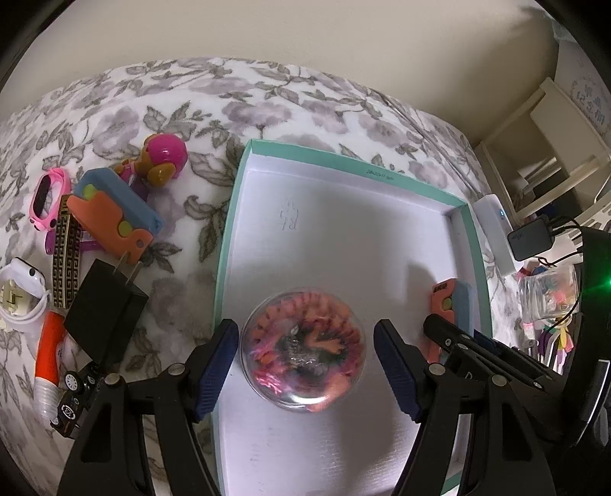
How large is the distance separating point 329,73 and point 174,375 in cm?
42.3

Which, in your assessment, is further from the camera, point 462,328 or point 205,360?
point 462,328

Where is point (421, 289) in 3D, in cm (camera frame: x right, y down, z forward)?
(10.2, 2.4, 18.7)

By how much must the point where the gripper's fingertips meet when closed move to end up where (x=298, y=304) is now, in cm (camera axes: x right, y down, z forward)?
(-0.3, -1.2, -0.6)

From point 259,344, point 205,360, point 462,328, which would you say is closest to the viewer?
point 205,360

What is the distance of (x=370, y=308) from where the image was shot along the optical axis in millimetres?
167

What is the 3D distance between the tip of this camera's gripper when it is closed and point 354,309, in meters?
0.049

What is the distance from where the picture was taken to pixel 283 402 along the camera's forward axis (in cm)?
10.6

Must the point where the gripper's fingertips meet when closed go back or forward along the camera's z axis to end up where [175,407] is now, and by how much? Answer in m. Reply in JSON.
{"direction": "back", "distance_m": 0.077}

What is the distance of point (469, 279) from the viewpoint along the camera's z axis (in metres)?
0.200

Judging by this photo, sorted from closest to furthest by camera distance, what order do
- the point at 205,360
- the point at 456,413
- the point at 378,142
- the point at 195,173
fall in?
the point at 456,413
the point at 205,360
the point at 195,173
the point at 378,142

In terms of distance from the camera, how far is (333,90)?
0.853ft

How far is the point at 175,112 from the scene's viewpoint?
0.588 ft

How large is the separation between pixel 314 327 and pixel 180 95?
0.276 metres

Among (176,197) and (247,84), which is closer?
(176,197)

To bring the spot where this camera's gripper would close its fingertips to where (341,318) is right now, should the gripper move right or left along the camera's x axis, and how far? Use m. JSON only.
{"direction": "right", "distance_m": 0.021}

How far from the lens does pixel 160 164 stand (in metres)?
0.132

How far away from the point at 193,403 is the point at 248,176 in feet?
0.530

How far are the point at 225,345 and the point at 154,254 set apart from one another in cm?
9.3

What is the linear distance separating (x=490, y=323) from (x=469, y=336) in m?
0.074

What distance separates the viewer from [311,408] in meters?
0.106

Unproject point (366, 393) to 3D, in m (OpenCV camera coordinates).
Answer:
(0.045, 0.094, 0.145)

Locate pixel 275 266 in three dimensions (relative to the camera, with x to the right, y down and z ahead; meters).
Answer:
(-0.020, 0.003, 0.158)

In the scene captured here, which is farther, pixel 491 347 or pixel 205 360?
pixel 491 347

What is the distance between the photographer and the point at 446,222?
8.95 inches

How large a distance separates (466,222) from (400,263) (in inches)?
4.21

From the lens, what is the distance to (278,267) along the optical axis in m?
0.159
